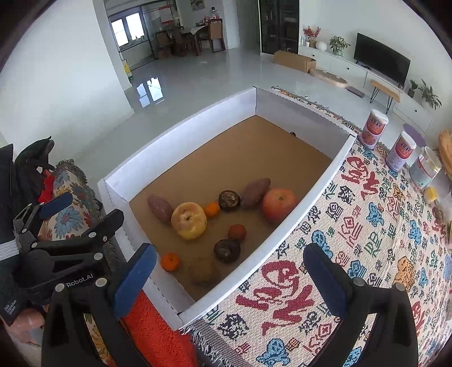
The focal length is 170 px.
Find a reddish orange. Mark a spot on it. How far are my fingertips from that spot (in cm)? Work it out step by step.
Where the fingertips would meet: pixel (229, 242), depth: about 12.9 cm
Reddish orange: pixel (236, 232), depth: about 28.9 cm
Ahead = object depth - fingertip depth = 28.9 - 12.9 = 16.0 cm
Right of the fingertips: about 1.3 cm
Down from the fingertips: about 2.8 cm
Total distance = sqrt(ahead^2 + right^2 + down^2) = sqrt(16.0^2 + 1.3^2 + 2.8^2) = 16.3 cm
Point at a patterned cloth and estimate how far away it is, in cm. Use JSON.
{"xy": [367, 226], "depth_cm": 28.5}
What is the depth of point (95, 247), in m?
0.099
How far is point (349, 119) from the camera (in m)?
1.325
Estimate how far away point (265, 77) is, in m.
1.860
